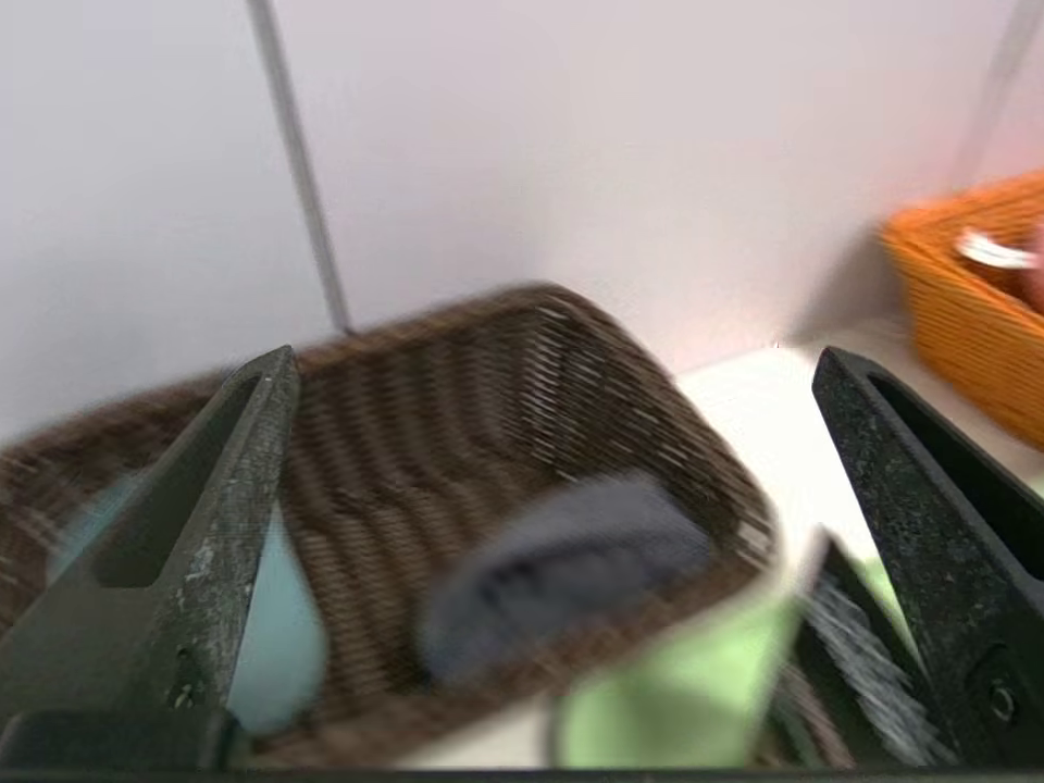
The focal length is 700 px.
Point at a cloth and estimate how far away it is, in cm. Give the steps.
Location: (604, 539)
Edges: (420, 637), (675, 505)
Size in the image = sqrt((675 - 420)^2 + (637 - 505)^2) = 287 px
Physical size ≈ 11.4 cm
Depth = focal length * physical size / size in the image = 700 * 11.4 / 287 = 27.8 cm
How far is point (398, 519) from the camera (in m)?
0.38
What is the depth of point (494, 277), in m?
0.37
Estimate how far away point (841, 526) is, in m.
0.37
